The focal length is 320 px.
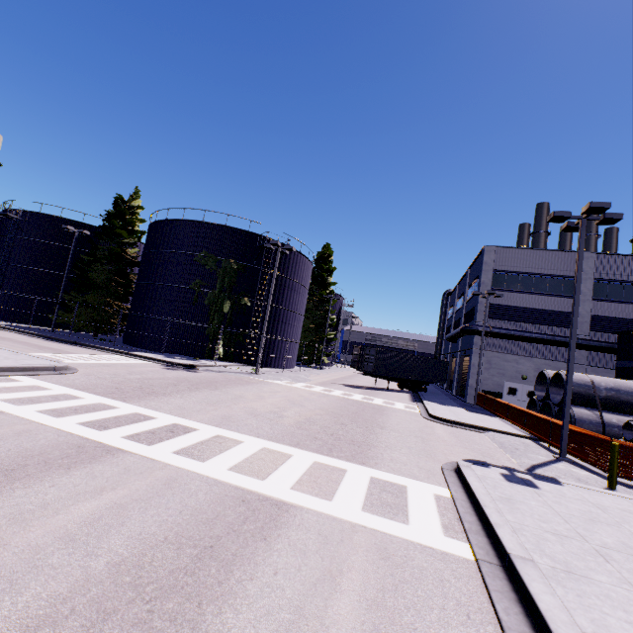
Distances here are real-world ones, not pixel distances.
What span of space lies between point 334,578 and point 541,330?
104 feet

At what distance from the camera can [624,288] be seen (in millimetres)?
27422

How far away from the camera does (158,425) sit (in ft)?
28.1

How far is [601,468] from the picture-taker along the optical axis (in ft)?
36.3

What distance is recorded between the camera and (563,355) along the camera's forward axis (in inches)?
1094

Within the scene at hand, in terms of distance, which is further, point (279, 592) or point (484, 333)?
point (484, 333)

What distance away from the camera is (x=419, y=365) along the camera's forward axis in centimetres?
3162

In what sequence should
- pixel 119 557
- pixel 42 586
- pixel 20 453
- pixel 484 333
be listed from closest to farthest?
pixel 42 586, pixel 119 557, pixel 20 453, pixel 484 333

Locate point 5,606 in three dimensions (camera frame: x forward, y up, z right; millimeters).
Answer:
(2863, -2626, -2814)

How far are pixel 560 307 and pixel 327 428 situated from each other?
27781 millimetres

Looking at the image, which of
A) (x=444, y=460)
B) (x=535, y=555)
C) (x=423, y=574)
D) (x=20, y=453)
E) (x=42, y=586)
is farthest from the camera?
(x=444, y=460)

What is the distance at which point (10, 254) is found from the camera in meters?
34.0

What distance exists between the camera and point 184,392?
13.5 meters

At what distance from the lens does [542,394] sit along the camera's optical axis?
67.2ft

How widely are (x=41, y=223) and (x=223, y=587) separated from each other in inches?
1758

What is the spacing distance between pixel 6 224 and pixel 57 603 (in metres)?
47.4

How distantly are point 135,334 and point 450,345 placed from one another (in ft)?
128

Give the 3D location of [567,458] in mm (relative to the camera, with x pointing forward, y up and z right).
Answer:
(12352, -5539, 9785)

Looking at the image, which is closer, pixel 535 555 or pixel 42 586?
pixel 42 586

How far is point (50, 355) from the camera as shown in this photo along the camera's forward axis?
17094 millimetres

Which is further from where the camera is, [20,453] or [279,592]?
[20,453]

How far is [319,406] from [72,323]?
84.4 feet

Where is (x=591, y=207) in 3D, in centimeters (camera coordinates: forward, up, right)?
(1230, 425, 1071)
